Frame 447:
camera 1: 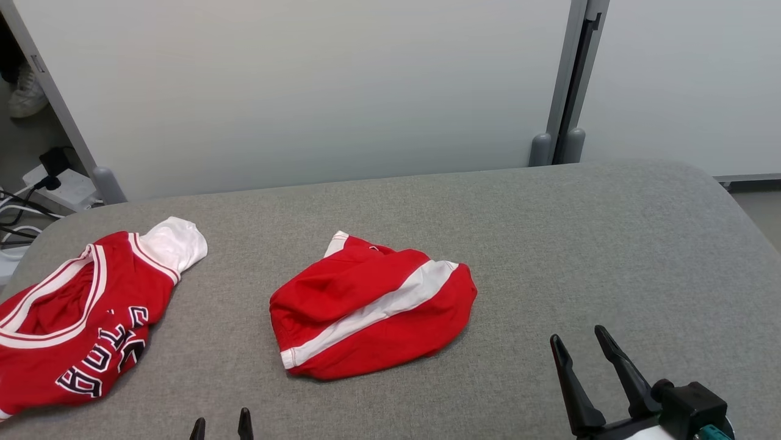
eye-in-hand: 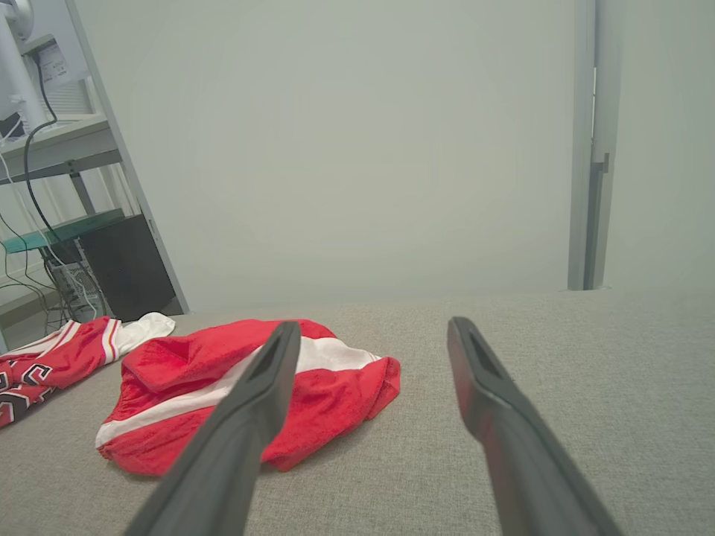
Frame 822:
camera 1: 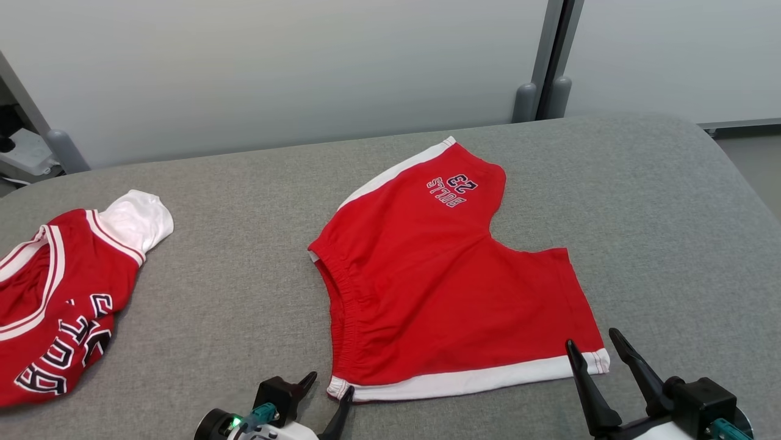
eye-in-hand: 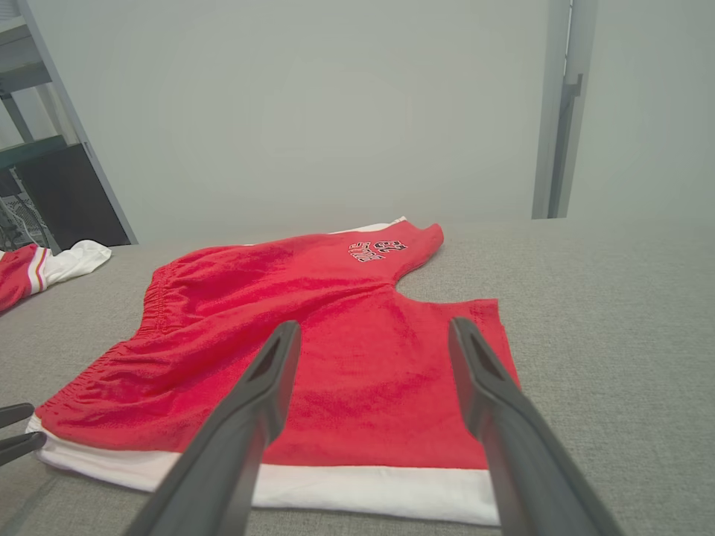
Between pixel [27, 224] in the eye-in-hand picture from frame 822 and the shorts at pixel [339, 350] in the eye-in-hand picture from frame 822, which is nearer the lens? shorts at pixel [339, 350] in the eye-in-hand picture from frame 822
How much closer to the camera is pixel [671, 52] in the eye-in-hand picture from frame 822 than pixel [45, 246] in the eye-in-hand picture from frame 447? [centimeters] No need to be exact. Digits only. 84
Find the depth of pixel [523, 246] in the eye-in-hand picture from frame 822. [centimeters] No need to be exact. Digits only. 38
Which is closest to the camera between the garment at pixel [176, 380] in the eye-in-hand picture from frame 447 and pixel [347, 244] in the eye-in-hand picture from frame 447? garment at pixel [176, 380] in the eye-in-hand picture from frame 447
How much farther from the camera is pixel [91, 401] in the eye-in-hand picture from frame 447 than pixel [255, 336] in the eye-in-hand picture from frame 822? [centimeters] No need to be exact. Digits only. 12
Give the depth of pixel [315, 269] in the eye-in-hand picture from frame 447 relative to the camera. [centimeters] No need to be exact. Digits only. 87
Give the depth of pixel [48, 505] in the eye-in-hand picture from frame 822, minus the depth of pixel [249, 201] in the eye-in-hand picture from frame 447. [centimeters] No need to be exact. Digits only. -65
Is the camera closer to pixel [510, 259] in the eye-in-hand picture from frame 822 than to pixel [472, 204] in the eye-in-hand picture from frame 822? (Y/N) Y.
